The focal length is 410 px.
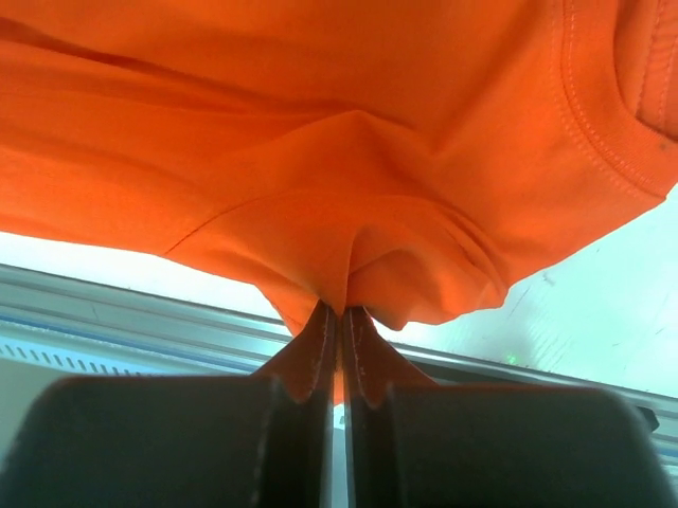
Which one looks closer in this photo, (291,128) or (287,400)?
(287,400)

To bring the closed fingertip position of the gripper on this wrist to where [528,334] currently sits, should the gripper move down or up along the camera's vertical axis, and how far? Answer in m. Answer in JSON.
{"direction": "down", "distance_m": 0.030}

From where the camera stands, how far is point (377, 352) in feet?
0.300

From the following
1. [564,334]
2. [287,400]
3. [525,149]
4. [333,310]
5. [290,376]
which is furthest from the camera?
[564,334]

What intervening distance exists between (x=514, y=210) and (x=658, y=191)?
0.055m

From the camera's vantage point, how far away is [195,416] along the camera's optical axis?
0.031 m

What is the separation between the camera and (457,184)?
0.565ft

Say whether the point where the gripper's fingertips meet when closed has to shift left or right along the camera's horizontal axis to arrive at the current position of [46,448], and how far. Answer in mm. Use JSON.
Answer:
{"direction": "left", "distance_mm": 20}

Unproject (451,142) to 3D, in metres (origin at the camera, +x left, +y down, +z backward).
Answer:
(-0.044, -0.047, -0.164)

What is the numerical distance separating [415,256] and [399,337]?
0.125m

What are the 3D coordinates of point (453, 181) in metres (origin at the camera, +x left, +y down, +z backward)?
(-0.047, -0.033, -0.172)

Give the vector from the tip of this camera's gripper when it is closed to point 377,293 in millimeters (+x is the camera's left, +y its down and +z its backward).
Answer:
(-16, -4, -12)

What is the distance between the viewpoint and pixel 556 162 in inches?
6.45

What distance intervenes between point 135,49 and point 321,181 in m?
0.090

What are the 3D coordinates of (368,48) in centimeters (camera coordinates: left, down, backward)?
(-1.0, -7.8, -15.1)

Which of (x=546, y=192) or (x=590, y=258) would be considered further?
(x=590, y=258)

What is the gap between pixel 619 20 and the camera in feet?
0.462

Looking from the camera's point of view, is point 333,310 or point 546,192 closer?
point 333,310

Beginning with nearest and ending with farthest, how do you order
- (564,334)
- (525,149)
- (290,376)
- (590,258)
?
(290,376) → (525,149) → (590,258) → (564,334)

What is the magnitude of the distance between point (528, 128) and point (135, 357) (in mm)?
331

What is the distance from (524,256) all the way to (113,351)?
321 mm

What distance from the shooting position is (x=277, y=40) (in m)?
0.154

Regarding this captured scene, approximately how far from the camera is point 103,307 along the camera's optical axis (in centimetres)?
30.8

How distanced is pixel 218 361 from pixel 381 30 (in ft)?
0.884

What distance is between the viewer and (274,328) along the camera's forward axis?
0.294m

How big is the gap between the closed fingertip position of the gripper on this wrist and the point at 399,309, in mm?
33

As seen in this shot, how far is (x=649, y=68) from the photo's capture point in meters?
0.147
